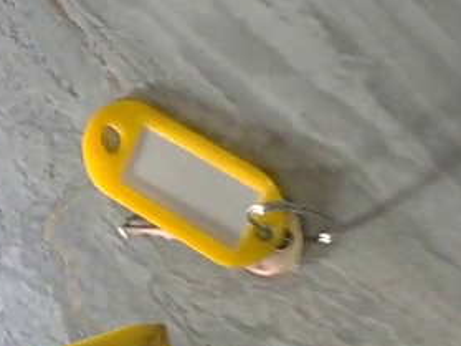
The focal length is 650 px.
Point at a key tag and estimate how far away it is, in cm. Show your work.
Position in the image: (189, 192)
Edge pixels: (83, 139), (298, 263)
Span in the image = √((298 - 83)² + (263 - 139)²) = 248 px
Actual span ≈ 5.3 cm
Depth = focal length × actual span / span in the image = 650 × 5.3 / 248 = 13.9 cm
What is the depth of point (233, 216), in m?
0.132
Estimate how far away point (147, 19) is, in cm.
13.3
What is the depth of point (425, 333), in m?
0.128
